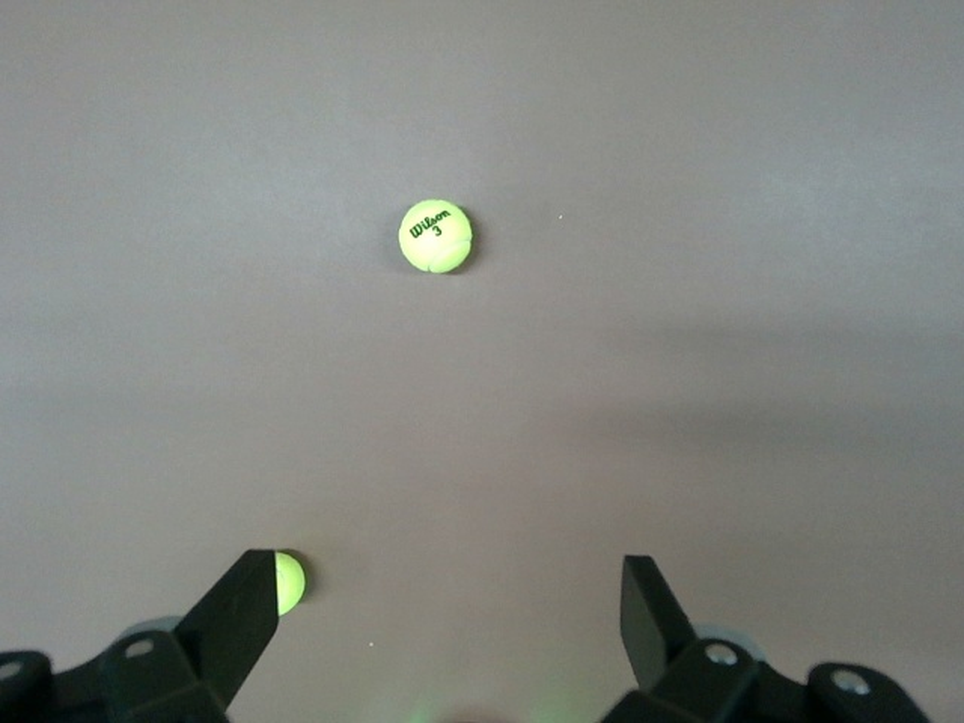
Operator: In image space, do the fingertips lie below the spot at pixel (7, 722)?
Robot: no
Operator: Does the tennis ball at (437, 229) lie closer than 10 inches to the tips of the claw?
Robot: no
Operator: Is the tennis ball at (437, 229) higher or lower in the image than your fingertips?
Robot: higher
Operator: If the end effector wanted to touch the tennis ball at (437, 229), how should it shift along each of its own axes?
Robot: 1.4 inches to the left, 6.1 inches up, 15.1 inches forward
